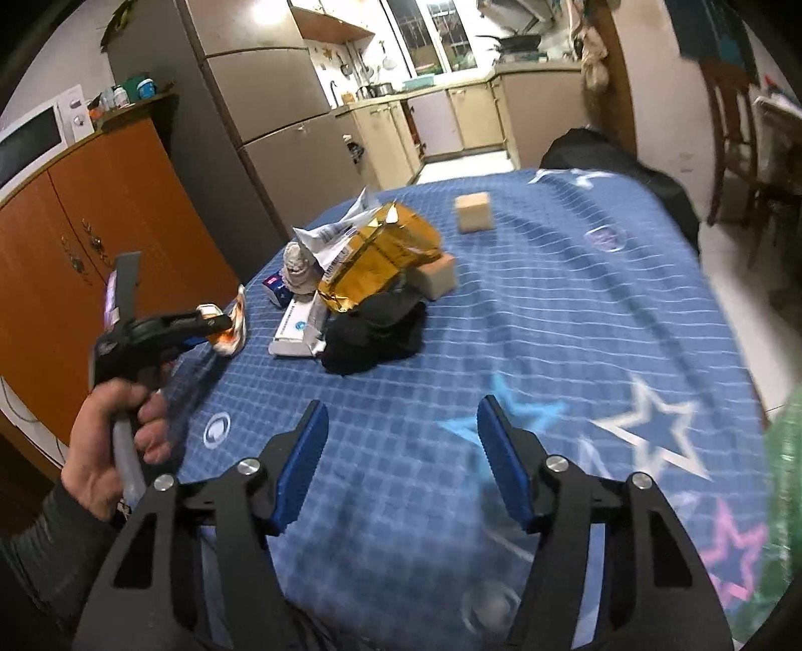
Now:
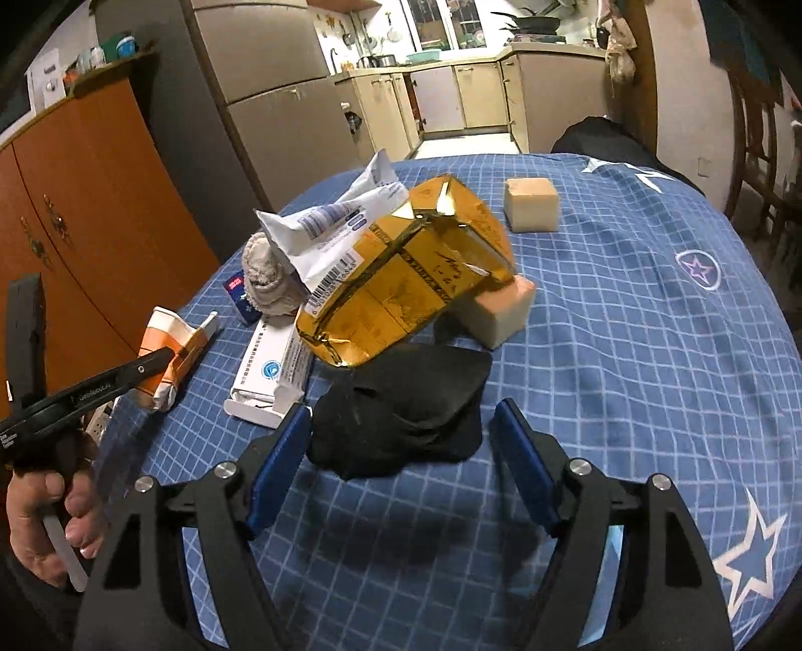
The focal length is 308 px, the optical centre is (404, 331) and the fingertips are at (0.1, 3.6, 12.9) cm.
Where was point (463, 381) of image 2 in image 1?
[404, 302]
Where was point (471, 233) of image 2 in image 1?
[408, 230]
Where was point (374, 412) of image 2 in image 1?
[358, 324]
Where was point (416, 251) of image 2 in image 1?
[380, 243]
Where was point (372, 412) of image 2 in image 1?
[356, 324]
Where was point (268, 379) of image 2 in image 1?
[299, 330]
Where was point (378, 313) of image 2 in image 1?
[362, 279]
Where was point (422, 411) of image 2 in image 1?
[382, 320]
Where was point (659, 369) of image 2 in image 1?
[548, 301]
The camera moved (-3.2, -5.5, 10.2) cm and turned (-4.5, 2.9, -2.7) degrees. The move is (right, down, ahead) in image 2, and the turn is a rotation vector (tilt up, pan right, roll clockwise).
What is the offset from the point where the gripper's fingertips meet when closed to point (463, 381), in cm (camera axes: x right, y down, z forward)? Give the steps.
Match in image 1: (404, 302)
Lens distortion: small
With the camera's turn undone = (404, 302) rotated by (4.5, -2.9, 2.7) degrees = (390, 277)
Parallax in y = 277 - 381 = -104 px
Pixels from centre = 277 - 331 = -54 px
Depth = (focal length × move down - pixels from centre × move ahead) / parallax = (308 × (-5.5) - (-54) × 10.2) / (-104) = (-1694 - (-550.8)) / (-104) = -1143.2 / (-104) = 11.0 cm
Right of the camera = (x - centre x) × depth / focal length = (463 - 404) × 11.0 / 308 = 2.1 cm
Down from the camera = (y - centre y) × depth / focal length = (381 - 331) × 11.0 / 308 = 1.8 cm
From the fingertips = (right, down, depth) - fingertips = (2.1, 1.8, 11.0) - (0.1, 3.6, 12.9) = (2.0, -1.8, -1.9) cm
If I closed now, would that point be between the fingertips? no
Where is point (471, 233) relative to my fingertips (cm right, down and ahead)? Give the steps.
Match in image 1: (408, 230)
Lens distortion: small
With the camera's turn undone = (408, 230) rotated by (4.5, -2.9, 2.7) degrees = (398, 202)
Parallax in x = 398 - 471 = -73 px
Pixels from centre = 398 - 404 = -6 px
Depth = (focal length × move right - pixels from centre × move ahead) / parallax = (308 × (-3.2) - (-6) × 10.2) / (-73) = (-985.6 - (-61.2)) / (-73) = -924.4 / (-73) = 12.7 cm
Right of the camera ≈ 2.9 cm
Down from the camera ≈ -4.3 cm
From the fingertips = (right, down, depth) - fingertips = (2.9, -4.3, 12.7) - (0.1, 3.6, 12.9) = (2.8, -7.9, -0.2) cm
If I closed now, would that point be between the fingertips? no
